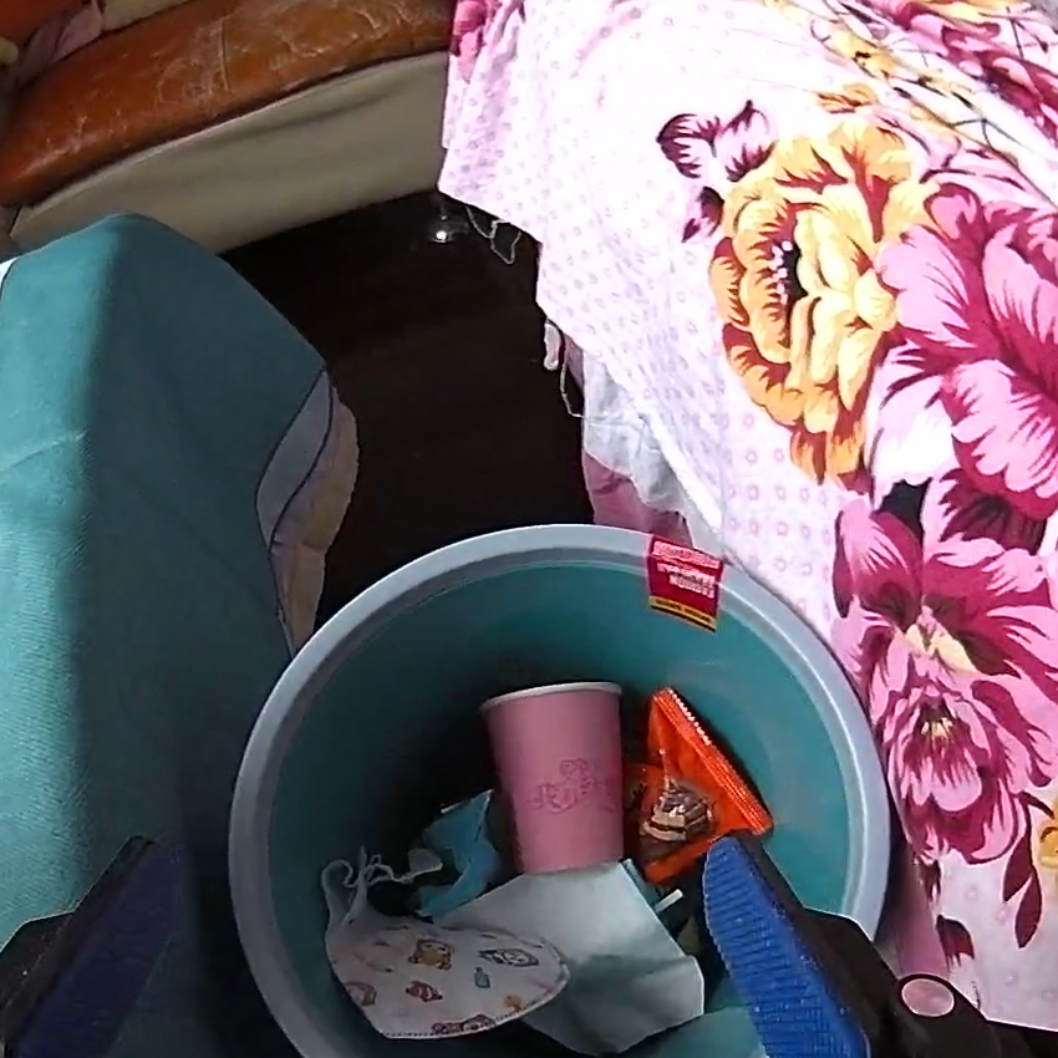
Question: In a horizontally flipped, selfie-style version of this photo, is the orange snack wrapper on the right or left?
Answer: Left

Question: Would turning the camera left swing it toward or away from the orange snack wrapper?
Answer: Away from

